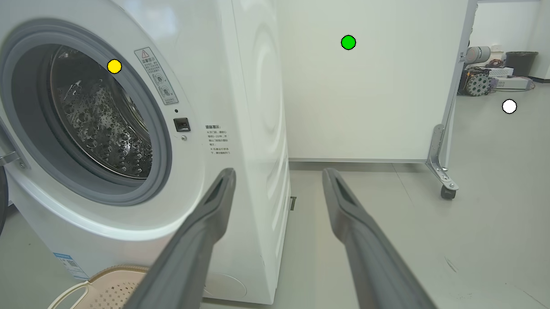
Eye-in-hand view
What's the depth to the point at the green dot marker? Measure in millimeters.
816 millimeters.
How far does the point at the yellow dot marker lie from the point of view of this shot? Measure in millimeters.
316 millimeters.
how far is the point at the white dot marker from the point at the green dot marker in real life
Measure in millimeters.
1919 millimeters.
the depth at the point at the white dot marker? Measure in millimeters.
1788 millimeters.
